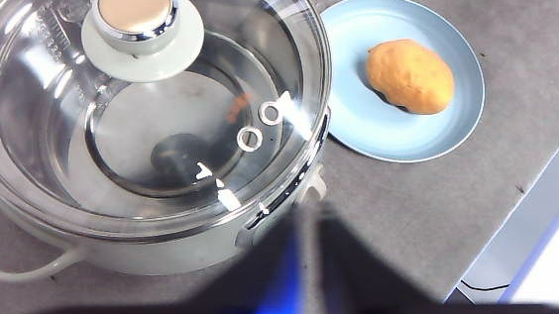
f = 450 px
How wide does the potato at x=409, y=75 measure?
6.4cm
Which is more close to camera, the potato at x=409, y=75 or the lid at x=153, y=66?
the lid
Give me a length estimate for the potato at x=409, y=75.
9.4cm
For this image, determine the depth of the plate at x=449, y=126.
47.1cm
